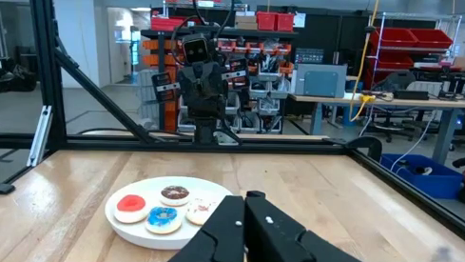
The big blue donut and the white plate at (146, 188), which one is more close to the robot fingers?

big blue donut

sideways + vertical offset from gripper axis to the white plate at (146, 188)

0.124 m to the left; 0.186 m down

